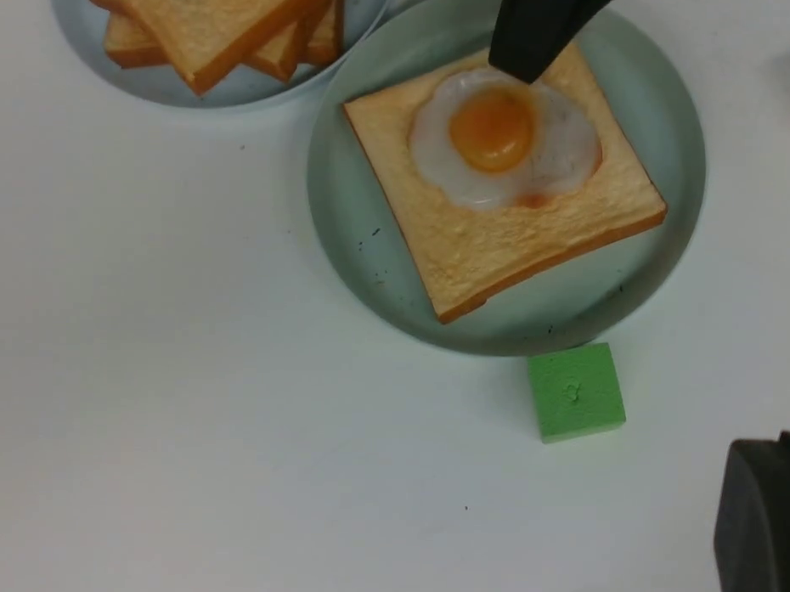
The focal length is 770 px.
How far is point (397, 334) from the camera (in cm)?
35.7
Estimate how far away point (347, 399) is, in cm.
35.0
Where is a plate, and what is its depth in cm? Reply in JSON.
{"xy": [562, 307], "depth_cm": 35.1}
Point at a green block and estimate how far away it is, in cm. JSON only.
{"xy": [573, 377], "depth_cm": 31.0}
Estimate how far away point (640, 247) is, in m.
0.356
